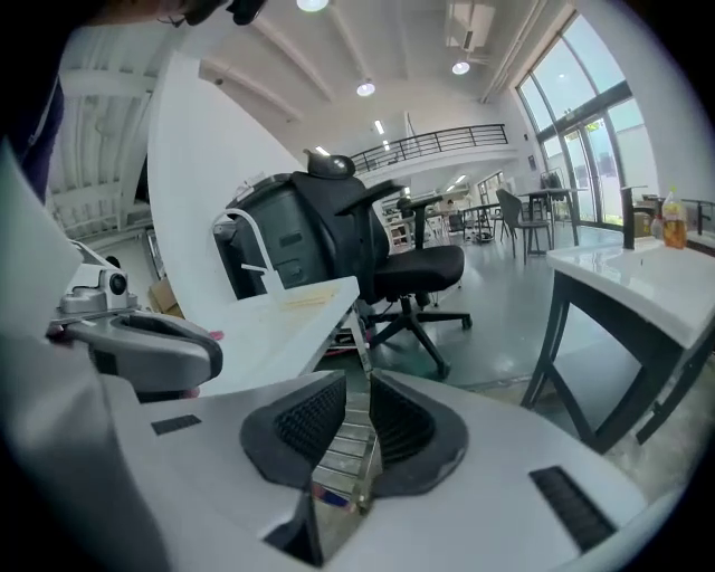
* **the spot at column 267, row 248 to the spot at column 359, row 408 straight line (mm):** 899
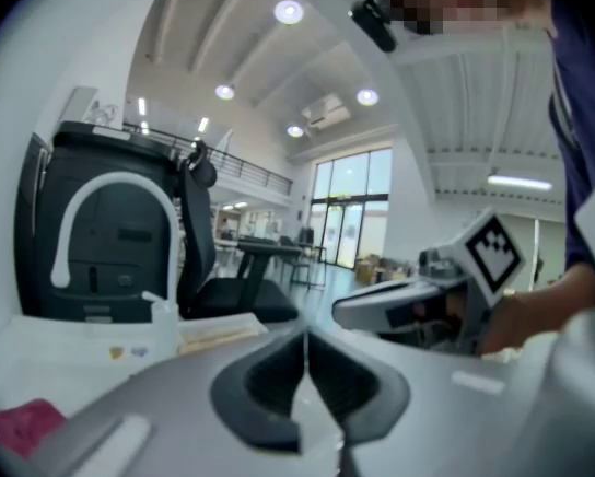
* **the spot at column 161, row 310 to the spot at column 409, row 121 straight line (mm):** 2422
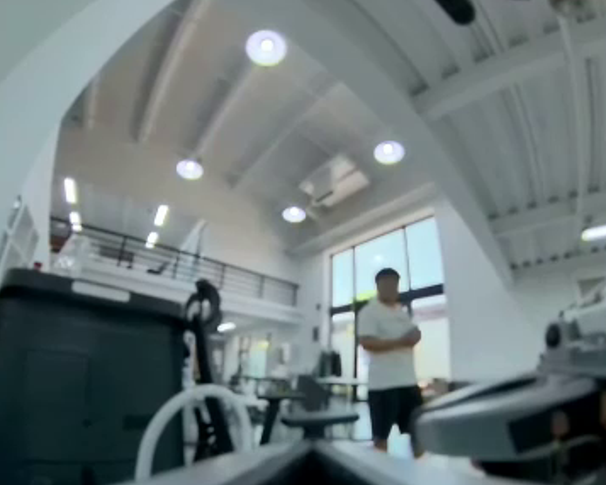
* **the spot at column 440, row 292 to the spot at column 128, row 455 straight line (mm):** 5106
